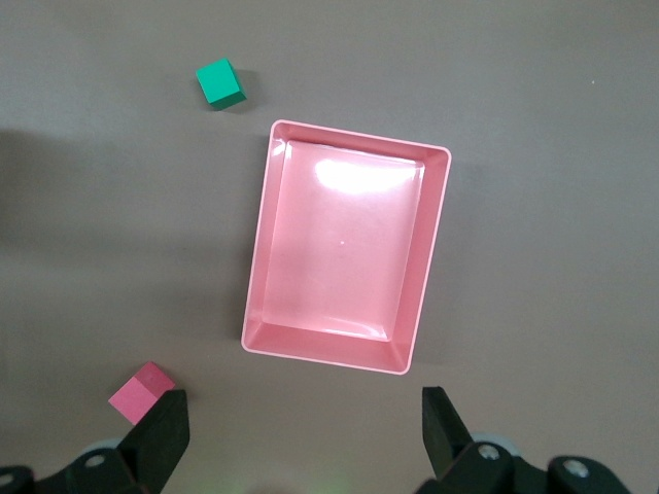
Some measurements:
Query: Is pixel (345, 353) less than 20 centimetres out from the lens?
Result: no
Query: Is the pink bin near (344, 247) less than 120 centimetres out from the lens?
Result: yes
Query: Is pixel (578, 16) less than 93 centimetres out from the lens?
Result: yes
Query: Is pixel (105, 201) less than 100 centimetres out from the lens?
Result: yes
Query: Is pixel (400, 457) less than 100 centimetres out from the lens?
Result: yes
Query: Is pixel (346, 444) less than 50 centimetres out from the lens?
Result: no
